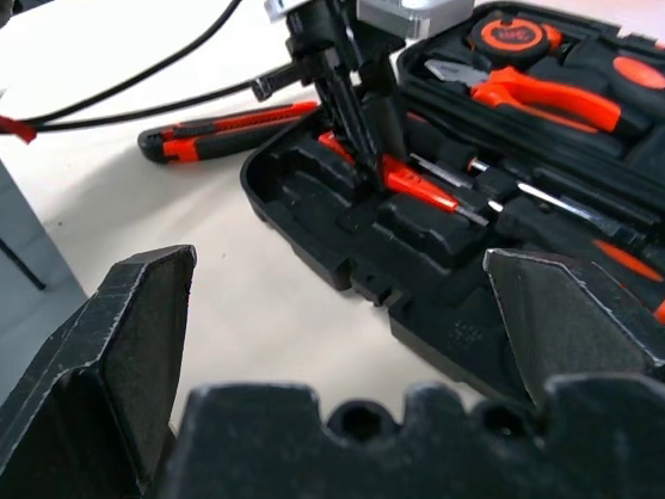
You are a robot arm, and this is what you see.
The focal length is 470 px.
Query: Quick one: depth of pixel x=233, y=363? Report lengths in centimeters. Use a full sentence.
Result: The depth of pixel x=233, y=363 is 23.1 cm.
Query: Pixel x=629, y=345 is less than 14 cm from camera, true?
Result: Yes
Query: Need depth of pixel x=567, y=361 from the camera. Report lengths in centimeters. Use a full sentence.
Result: The camera sees pixel x=567, y=361 at a depth of 7.5 cm.
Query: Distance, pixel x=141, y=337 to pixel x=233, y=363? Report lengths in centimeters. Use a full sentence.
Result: A straight line from pixel x=141, y=337 to pixel x=233, y=363 would be 17.1 cm long.
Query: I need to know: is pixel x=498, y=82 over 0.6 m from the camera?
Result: No
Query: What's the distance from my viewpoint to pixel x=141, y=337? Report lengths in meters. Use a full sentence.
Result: Pixel x=141, y=337 is at a depth of 0.067 m.
